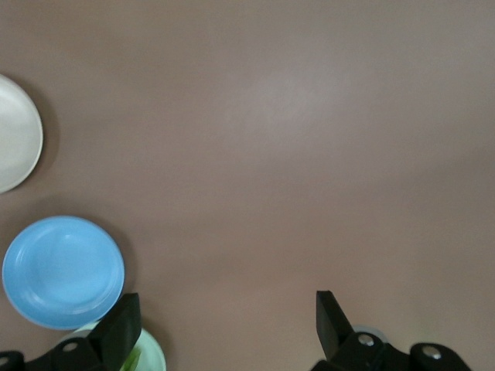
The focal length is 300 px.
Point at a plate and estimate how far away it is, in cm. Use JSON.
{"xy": [63, 272], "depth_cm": 52.2}
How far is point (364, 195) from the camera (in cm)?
57.3
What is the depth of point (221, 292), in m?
0.56
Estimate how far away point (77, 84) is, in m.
0.50
